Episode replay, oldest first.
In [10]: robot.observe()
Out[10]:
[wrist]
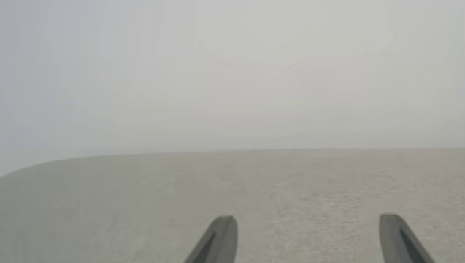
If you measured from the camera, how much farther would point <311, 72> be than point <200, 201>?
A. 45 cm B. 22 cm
B.
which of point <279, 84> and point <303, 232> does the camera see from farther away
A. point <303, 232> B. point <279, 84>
B.
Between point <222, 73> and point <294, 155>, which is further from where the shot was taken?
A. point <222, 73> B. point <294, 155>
A.
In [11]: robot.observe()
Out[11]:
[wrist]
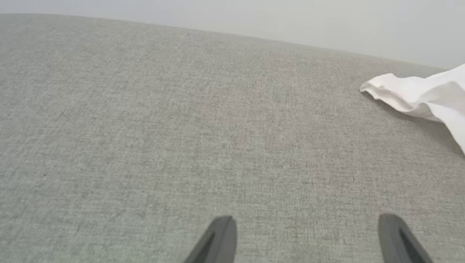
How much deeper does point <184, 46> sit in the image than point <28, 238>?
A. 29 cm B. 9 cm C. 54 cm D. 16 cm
D.
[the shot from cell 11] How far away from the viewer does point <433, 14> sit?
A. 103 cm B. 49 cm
B.
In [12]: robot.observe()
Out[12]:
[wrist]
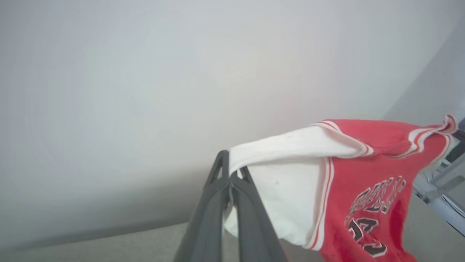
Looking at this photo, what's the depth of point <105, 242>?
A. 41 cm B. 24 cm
B.
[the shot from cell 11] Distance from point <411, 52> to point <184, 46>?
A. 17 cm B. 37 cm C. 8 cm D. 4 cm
B.
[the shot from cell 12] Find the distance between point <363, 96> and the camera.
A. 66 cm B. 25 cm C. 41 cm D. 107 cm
C.
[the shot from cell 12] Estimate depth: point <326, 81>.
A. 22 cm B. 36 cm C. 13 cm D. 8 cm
B.
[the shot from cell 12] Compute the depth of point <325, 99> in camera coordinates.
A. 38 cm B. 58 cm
A.
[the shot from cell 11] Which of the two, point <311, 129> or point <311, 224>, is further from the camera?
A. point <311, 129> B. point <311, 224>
A.
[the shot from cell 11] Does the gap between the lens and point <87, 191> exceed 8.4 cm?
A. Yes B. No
A.
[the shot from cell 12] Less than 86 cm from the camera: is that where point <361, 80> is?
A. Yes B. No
A.
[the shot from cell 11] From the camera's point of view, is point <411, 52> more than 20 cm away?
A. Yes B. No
A.
